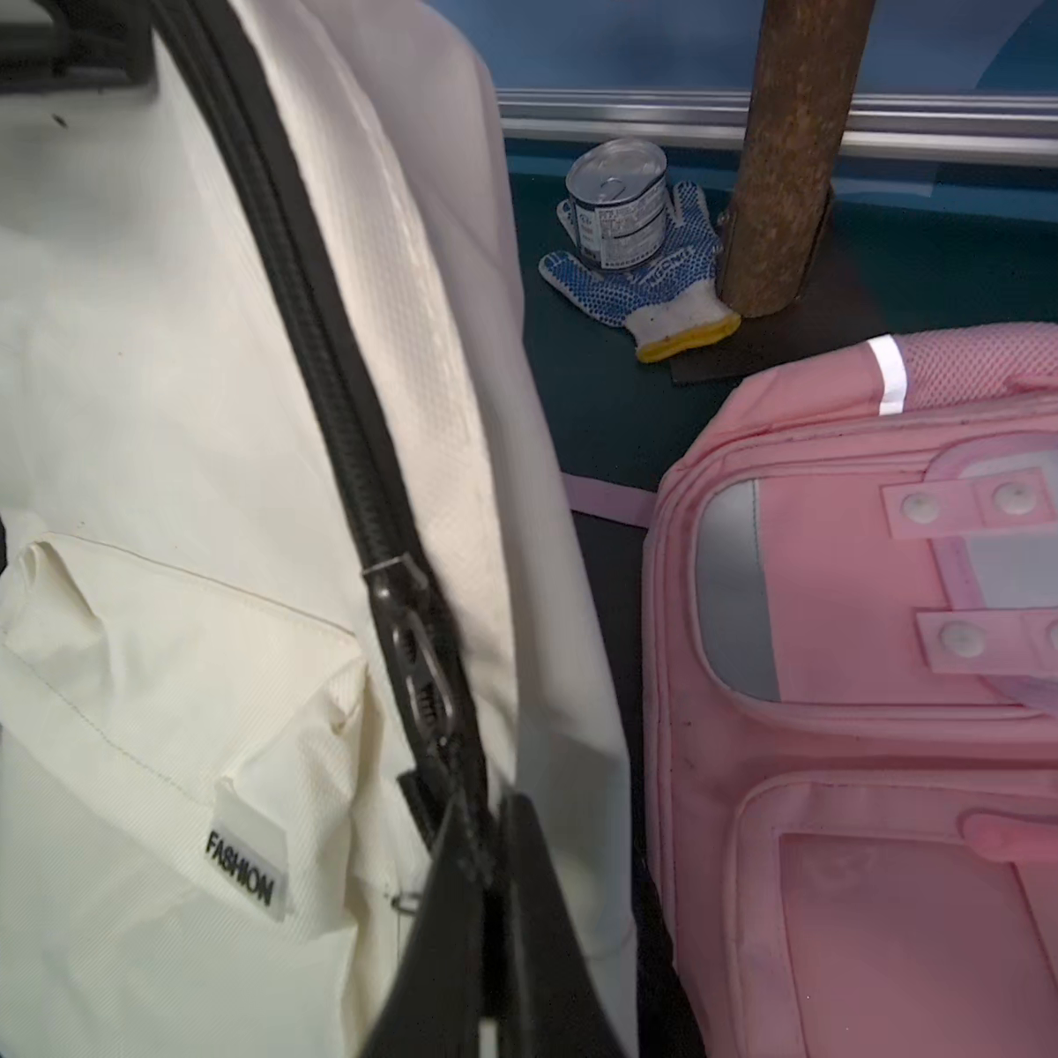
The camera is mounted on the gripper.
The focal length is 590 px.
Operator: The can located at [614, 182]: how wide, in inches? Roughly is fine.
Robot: About 3 in, judging by the image.
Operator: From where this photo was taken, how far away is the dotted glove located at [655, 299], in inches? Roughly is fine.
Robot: Maybe 19 in.
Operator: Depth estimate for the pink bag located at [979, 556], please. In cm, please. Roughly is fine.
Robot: 26 cm.
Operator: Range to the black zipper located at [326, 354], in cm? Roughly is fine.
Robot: The camera is 9 cm from the black zipper located at [326, 354].
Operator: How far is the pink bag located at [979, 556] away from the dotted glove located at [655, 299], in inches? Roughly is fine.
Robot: Close to 11 in.
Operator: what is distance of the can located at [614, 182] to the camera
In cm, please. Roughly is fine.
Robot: 48 cm, roughly.
